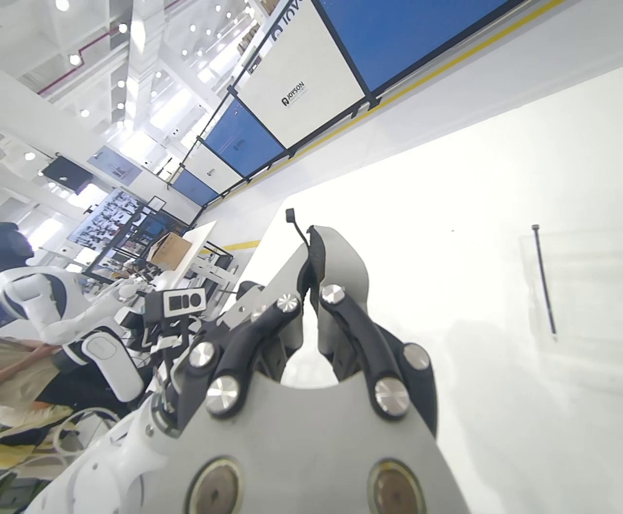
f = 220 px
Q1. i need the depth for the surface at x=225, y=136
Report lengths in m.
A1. 3.079

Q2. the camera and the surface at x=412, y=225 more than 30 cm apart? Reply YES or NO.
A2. YES.

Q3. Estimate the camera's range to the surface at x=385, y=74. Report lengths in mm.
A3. 1981

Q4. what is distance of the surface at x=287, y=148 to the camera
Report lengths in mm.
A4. 2963

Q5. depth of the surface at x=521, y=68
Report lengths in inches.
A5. 50.7

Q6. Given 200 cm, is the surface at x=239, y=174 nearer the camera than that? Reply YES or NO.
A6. NO.

